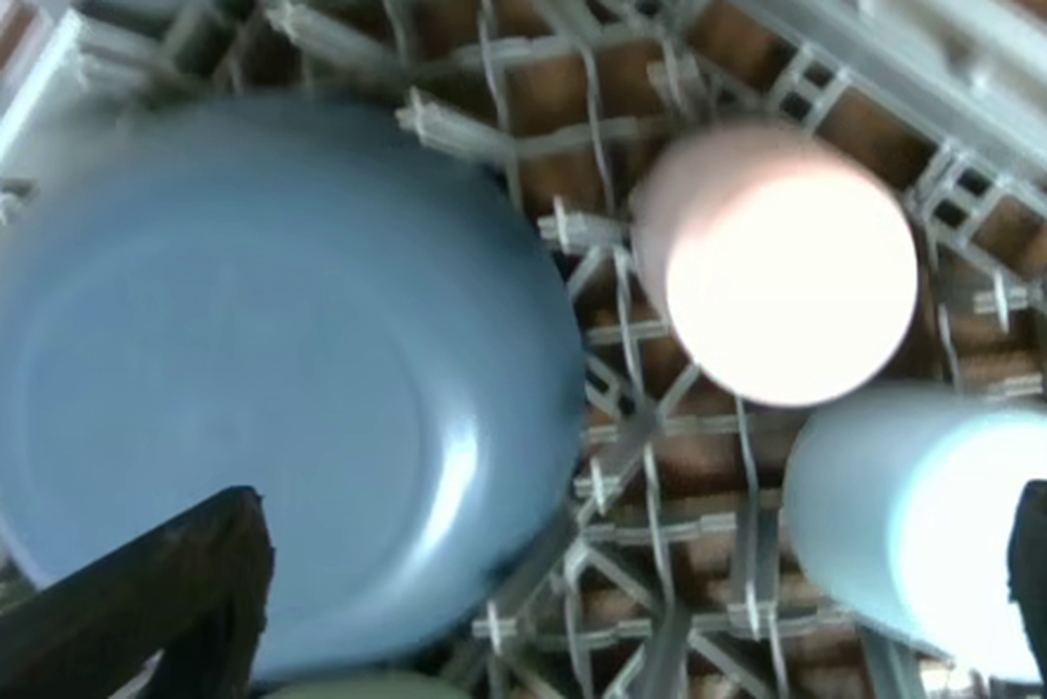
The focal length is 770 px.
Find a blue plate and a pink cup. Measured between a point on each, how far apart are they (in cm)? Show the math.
Blue plate: pixel (271, 318), depth ~ 21.3 cm
Pink cup: pixel (775, 247), depth ~ 17.3 cm
Offset across the image ~ 13.4 cm
Depth offset = 21.3 - 17.3 = 4.0 cm
Distance = sqrt(offset across the image**2 + depth offset**2) = sqrt(13.4**2 + 4.0**2) = 14.0 cm
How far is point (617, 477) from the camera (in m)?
0.228
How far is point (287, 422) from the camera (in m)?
0.218
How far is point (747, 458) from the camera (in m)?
0.293
